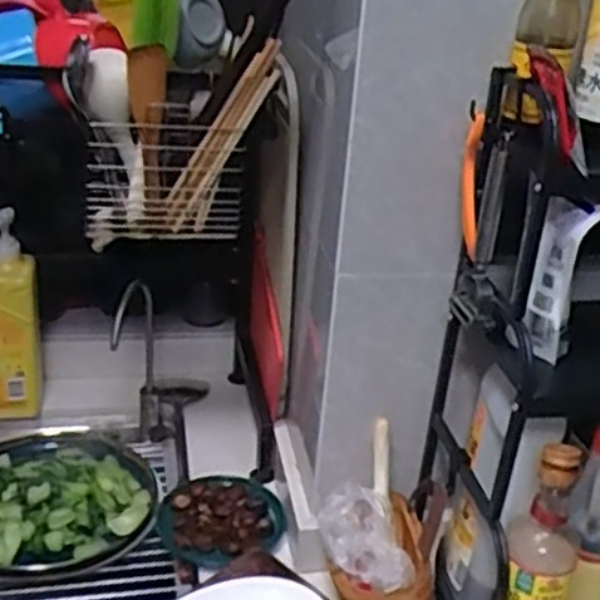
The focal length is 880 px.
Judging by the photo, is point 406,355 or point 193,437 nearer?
point 406,355

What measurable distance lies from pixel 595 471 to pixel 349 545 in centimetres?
25.3

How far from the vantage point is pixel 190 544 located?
1018mm

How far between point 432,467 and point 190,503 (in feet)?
1.005

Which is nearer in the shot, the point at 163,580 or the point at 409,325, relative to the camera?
the point at 409,325

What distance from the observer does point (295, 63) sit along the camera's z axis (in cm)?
106.8

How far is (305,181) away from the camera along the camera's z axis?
106.3 centimetres

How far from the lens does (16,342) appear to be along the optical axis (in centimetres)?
114.6

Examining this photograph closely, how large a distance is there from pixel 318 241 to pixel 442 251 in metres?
0.210

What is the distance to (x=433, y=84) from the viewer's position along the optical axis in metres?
0.799

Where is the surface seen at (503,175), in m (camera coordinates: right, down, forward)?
(0.178, -0.109, 0.757)

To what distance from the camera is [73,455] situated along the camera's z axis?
1139 millimetres

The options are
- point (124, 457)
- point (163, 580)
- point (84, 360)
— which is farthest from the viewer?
point (84, 360)

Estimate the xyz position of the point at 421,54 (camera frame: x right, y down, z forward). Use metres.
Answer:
(0.109, -0.221, 0.779)

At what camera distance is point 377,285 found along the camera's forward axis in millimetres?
889

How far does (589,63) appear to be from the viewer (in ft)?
2.421

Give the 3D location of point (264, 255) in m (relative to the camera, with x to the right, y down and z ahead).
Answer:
(-0.049, -0.061, 1.199)

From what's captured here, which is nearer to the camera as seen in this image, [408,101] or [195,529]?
[408,101]

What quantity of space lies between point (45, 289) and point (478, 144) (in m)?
0.759

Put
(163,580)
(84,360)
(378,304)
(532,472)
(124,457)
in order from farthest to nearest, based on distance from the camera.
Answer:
(84,360) → (124,457) → (163,580) → (378,304) → (532,472)

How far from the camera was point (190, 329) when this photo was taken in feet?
4.440

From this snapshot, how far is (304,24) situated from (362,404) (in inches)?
17.46

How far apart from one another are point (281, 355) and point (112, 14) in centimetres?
45.7
